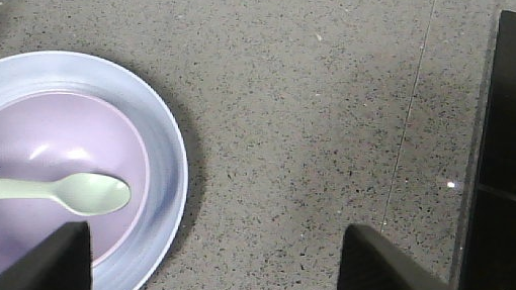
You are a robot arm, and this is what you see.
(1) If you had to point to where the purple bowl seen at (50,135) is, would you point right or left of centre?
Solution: Left
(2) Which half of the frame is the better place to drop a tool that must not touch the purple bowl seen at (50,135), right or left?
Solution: Right
